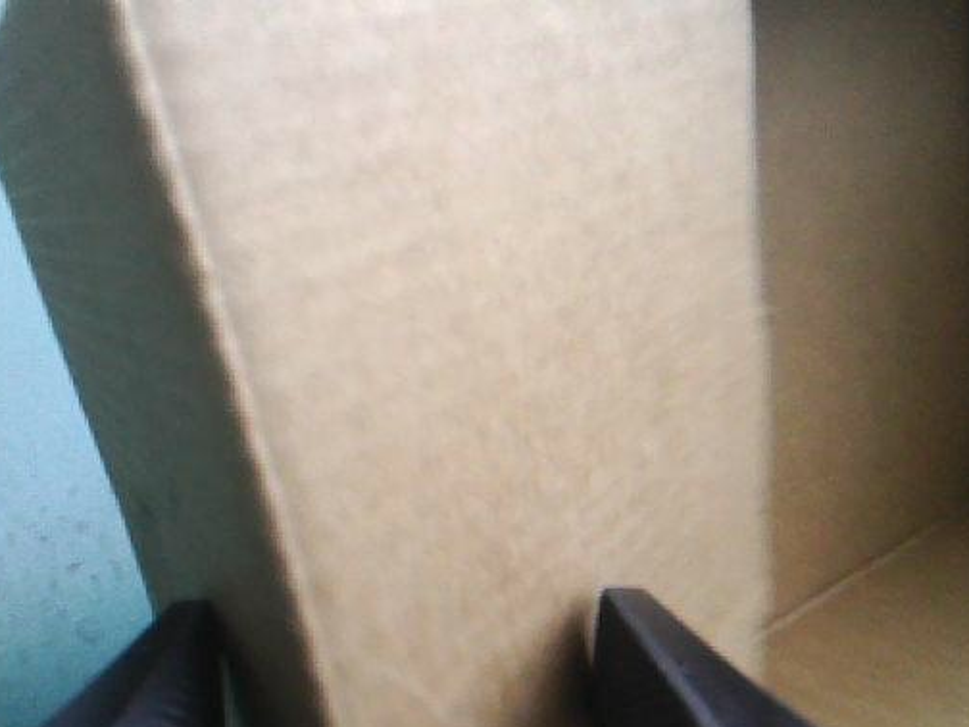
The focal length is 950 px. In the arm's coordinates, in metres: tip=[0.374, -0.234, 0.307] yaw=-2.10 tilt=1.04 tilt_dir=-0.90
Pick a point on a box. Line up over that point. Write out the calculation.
Box: at (485, 385)
Spot straight below the gripper: (412, 663)
Gap right in the picture ≈ -0.009 m, ignoring height (the point only appears right of the landing spot because of the viewpoint)
Gap up in the picture ≈ 0.020 m
Picture right, in the arm's axes = (cos(yaw), sin(yaw)) = (cos(-2.10), sin(-2.10)) = (-0.505, -0.863)
Picture up, in the arm's axes = (-sin(yaw), cos(yaw)) = (0.863, -0.505)
Move = gap right · picture right + gap up · picture up = -0.009 · (-0.505, -0.863) + 0.020 · (0.863, -0.505) = (0.022, -0.002) m
New position = tip + move = (0.374, -0.234) + (0.022, -0.002) = (0.396, -0.236) m
Length of the move = √(0.022² + (-0.002)²) = 0.022 m
Lined up before the move (within 0.02 m)? 0.022 ≥ 0.02, so no
